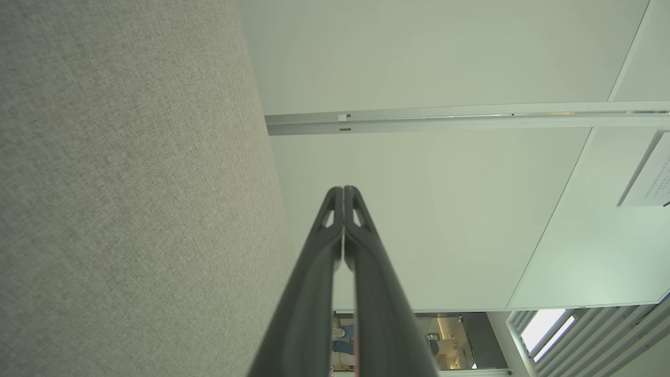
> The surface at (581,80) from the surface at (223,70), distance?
82.3 cm.
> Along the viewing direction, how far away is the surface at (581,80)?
61.0 cm.
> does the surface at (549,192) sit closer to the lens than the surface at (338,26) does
No.
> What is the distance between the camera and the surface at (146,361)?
17.1 cm.
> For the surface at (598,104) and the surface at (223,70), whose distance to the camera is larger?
The surface at (598,104).
